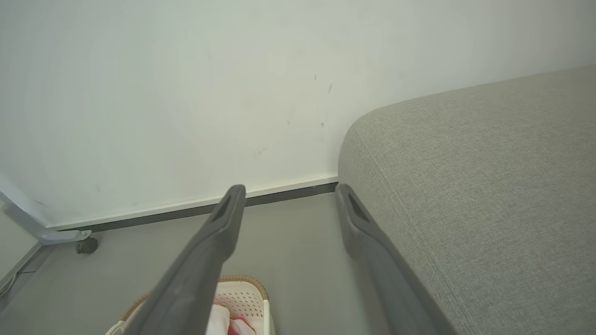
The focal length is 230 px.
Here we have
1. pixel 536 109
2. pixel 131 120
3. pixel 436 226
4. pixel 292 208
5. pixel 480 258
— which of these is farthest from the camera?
pixel 292 208

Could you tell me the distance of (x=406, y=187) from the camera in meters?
0.289

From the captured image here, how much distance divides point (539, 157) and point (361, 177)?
214 millimetres

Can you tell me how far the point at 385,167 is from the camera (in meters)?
0.331

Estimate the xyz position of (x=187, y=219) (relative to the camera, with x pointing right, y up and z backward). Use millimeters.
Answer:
(-410, -125, -832)

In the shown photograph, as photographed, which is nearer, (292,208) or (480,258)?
(480,258)

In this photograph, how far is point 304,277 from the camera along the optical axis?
57.9 cm

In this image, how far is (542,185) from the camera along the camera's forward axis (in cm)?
21.4

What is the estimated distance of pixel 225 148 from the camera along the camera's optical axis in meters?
0.656

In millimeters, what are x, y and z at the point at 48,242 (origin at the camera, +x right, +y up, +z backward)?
(-879, -201, -751)

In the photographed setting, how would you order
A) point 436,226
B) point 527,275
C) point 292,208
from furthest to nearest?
point 292,208 → point 436,226 → point 527,275

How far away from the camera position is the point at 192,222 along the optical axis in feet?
2.661

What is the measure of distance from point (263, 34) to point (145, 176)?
0.555 metres

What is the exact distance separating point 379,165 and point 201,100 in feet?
1.541

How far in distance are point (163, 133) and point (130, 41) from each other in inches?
8.74

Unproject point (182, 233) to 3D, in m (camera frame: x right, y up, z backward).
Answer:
(-0.408, -0.167, -0.789)

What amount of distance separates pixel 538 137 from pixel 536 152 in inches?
1.16

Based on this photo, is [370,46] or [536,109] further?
[370,46]

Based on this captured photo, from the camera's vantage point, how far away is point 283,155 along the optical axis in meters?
0.673

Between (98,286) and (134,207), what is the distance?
26.7cm

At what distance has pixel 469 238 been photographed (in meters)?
0.212

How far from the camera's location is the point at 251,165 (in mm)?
695

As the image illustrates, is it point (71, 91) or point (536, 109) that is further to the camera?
point (71, 91)
